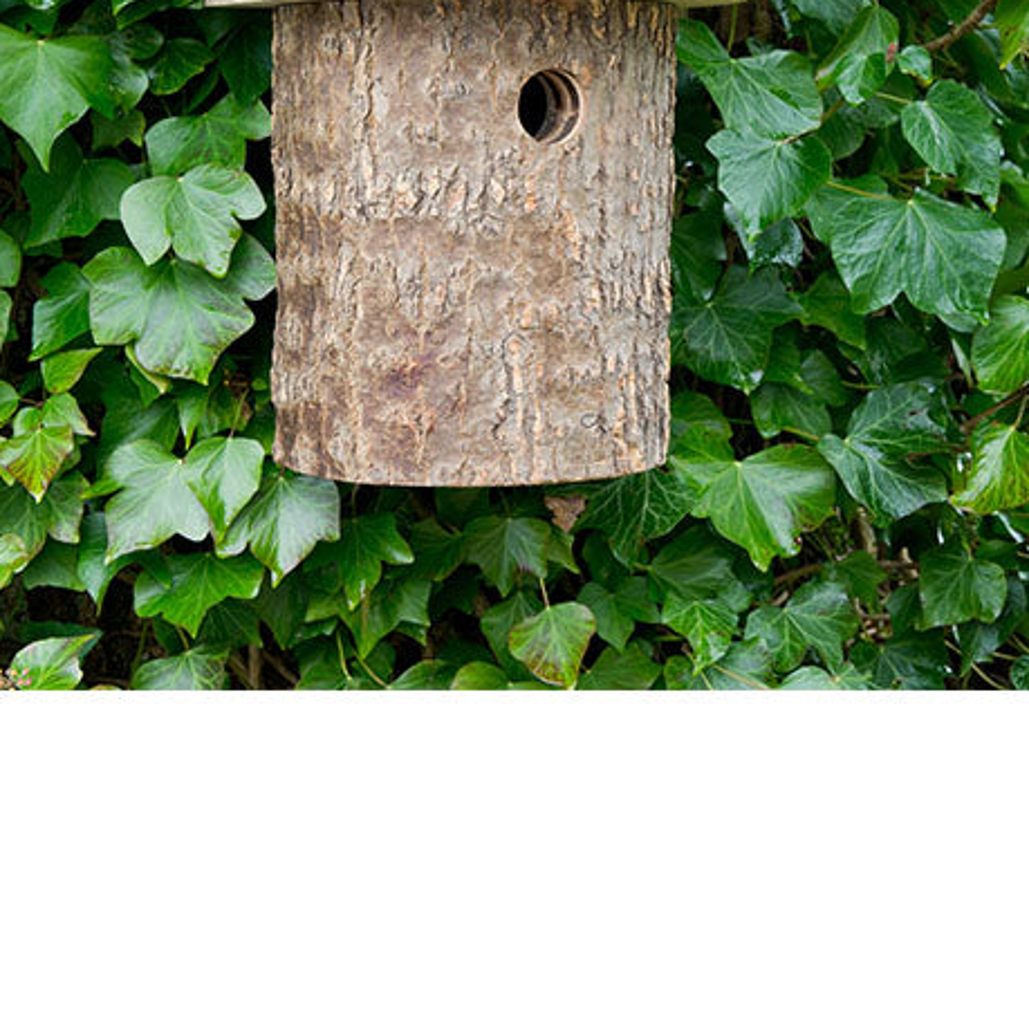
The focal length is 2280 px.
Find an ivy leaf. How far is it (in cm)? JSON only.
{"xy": [911, 252], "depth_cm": 94.9}
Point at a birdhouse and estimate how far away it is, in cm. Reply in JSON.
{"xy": [469, 173], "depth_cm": 85.2}
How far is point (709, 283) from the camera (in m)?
1.002
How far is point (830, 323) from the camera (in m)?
1.015
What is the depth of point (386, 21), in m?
0.854
